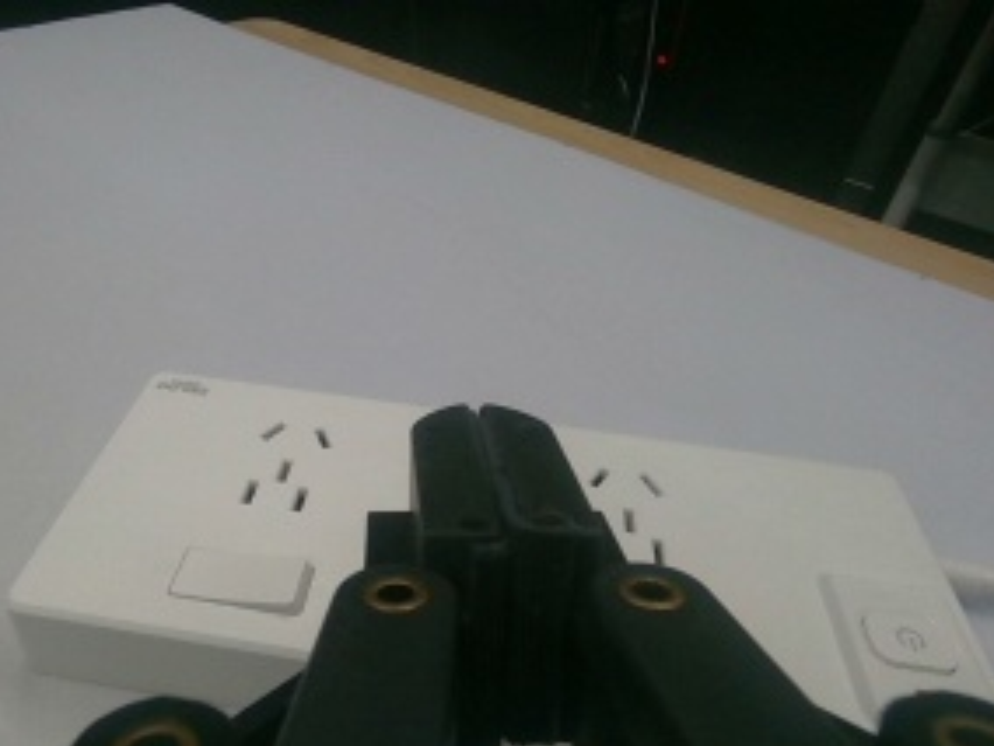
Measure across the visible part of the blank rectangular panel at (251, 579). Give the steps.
Real size ≈ 3.1 cm
Edge pixels: (175, 568), (307, 587)
Size in the image = √((307 - 175)² + (587 - 568)²) = 133 px
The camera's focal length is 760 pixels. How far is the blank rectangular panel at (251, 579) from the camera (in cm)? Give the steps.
Distance = focal length × real size / size in the image = 760 × 3.1 / 133 = 17.7 cm
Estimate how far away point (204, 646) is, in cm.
16.2
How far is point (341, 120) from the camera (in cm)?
47.3
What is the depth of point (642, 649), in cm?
6.3
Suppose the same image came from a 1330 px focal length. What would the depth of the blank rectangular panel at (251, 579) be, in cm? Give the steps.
Distance = focal length × real size / size in the image = 1330 × 3.1 / 133 = 31.0 cm
